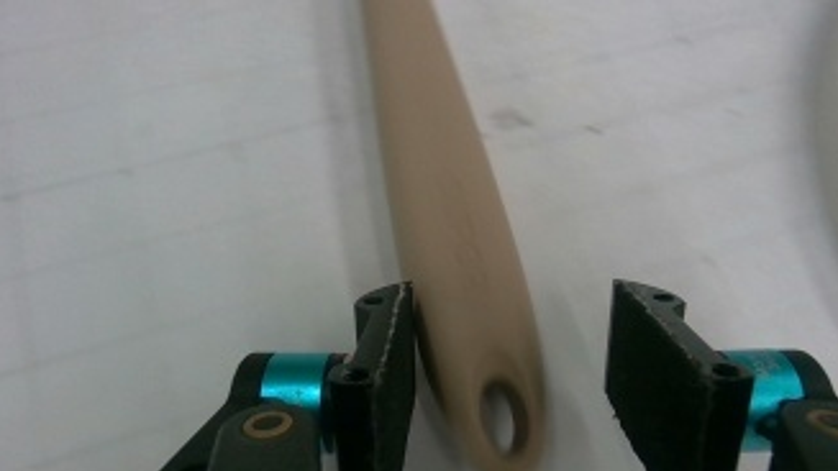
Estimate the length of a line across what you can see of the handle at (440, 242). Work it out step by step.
Physical size ≈ 2.1 cm
Endpoints: (399, 254), (507, 223)
Size in pixels = √((507 − 399)² + (254 − 223)²) = 112 px
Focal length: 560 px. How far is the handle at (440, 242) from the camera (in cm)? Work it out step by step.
Depth = focal length × physical size ÷ size in pixels = 560 × 2.1 ÷ 112 = 10.5 cm
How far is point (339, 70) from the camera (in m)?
0.139
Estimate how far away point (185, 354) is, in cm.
11.3
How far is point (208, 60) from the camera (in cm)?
13.7
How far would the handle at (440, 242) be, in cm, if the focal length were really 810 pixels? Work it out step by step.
Depth = focal length × physical size ÷ size in pixels = 810 × 2.1 ÷ 112 = 15.2 cm
